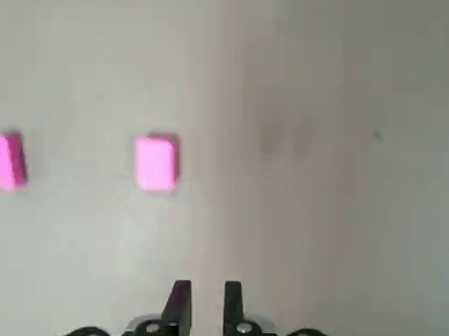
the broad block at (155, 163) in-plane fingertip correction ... Left 4 cm and up 5 cm.
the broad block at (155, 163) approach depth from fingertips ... 9 cm.
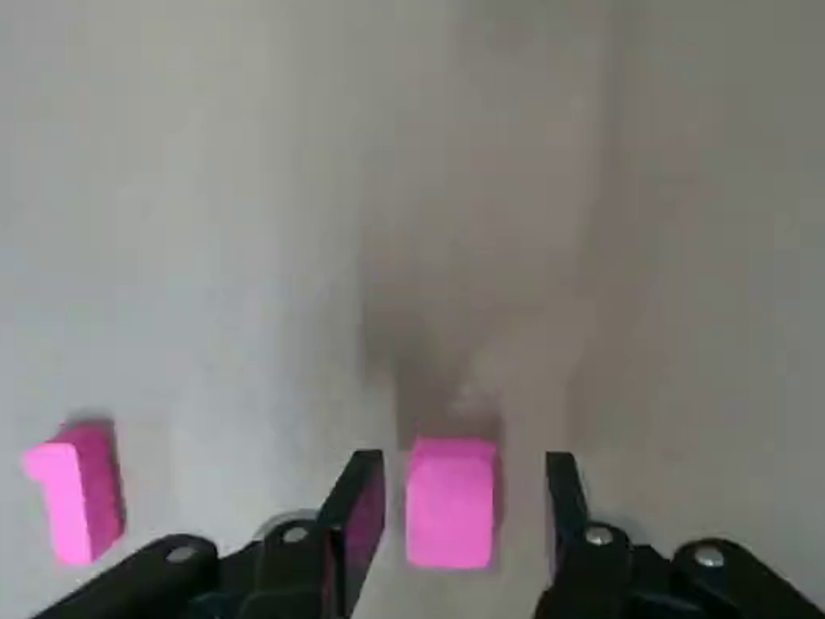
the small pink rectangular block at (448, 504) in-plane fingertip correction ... Left 1 cm and down 1 cm.
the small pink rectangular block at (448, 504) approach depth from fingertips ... 1 cm.
